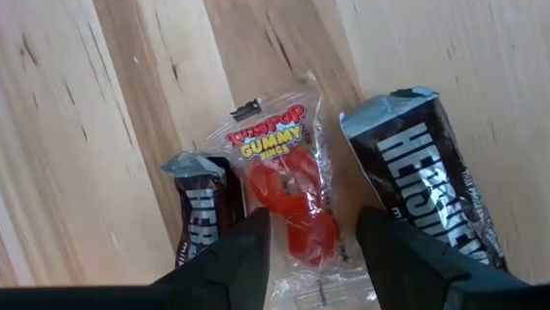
Calculate the gripper-frame translation, excluding approach, that aligns the gripper with the red gummy pack at pixel 290,201. Answer in centimetres. Number only. Use signs: + is right and up.
-1.0, +1.1
Lateral offset, tool tip to the small dark bar at pixel 205,210, in centimetres? Number only. Use signs: + is right.
-3.7
to reach the larger dark brown bar at pixel 431,175 do the jaws go right?
Yes.
